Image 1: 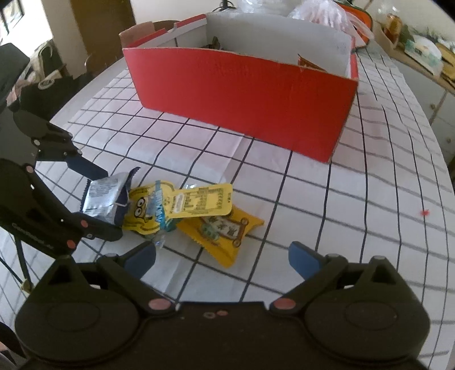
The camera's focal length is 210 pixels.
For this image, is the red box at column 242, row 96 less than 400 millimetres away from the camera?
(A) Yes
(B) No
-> (A) Yes
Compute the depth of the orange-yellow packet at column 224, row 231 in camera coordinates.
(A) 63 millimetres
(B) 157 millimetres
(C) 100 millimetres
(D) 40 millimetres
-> (B) 157 millimetres
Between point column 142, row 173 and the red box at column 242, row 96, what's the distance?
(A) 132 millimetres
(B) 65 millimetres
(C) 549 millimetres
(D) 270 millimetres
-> (A) 132 millimetres
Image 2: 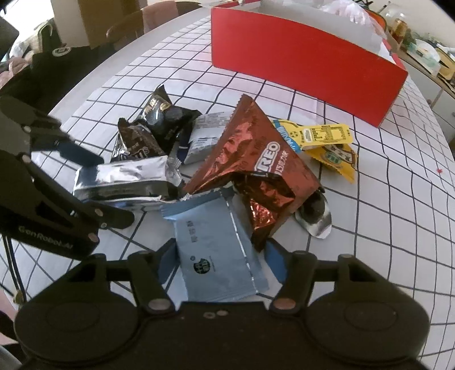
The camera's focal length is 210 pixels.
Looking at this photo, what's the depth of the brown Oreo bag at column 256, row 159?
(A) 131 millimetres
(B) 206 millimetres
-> (A) 131 millimetres
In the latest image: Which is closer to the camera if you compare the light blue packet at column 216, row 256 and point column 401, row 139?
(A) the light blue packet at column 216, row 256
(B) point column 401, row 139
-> (A) the light blue packet at column 216, row 256
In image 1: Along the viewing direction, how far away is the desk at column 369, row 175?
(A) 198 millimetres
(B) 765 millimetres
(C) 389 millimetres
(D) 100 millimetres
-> (A) 198 millimetres
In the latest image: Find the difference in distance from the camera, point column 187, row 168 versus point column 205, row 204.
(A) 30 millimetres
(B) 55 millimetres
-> (B) 55 millimetres
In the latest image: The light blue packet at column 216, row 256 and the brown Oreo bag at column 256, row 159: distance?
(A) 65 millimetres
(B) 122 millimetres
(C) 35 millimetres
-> (A) 65 millimetres
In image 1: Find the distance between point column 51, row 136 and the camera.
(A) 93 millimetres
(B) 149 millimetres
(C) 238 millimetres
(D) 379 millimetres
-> (B) 149 millimetres
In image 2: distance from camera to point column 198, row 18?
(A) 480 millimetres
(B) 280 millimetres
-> (A) 480 millimetres
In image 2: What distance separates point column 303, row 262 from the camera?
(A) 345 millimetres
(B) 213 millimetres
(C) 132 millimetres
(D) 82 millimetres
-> (D) 82 millimetres
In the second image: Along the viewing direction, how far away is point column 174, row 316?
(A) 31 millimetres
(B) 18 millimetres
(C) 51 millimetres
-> (C) 51 millimetres
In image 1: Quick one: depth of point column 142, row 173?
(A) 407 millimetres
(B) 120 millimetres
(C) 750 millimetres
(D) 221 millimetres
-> (D) 221 millimetres
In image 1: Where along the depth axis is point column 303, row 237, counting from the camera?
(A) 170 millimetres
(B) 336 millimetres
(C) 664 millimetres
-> (A) 170 millimetres
